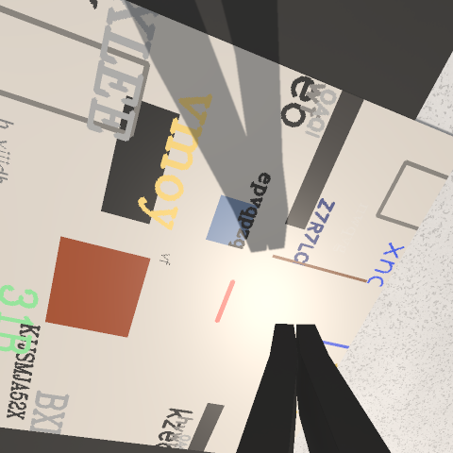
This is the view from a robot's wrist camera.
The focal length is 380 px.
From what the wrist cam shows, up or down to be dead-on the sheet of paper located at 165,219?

up

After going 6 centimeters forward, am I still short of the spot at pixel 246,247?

No

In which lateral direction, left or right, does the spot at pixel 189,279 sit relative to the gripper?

left

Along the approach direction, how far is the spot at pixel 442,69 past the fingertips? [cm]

2

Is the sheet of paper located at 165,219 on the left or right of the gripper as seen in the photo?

left

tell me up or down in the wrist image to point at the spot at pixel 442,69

up

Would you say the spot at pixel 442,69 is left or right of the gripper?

right

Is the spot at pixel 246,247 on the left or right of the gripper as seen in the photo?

left

